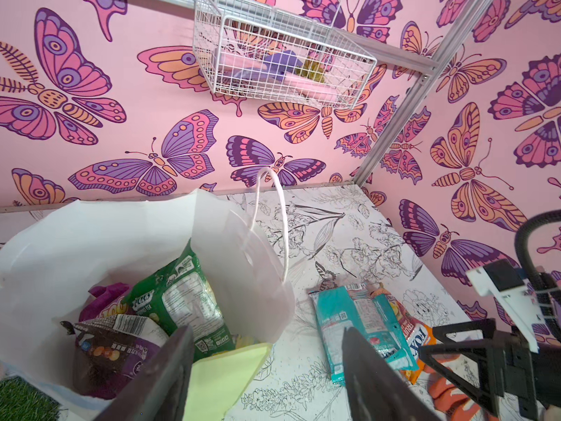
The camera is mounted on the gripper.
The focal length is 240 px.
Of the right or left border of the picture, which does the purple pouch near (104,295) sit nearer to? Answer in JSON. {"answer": "left"}
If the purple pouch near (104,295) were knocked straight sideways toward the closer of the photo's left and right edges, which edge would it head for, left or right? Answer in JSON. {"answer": "left"}
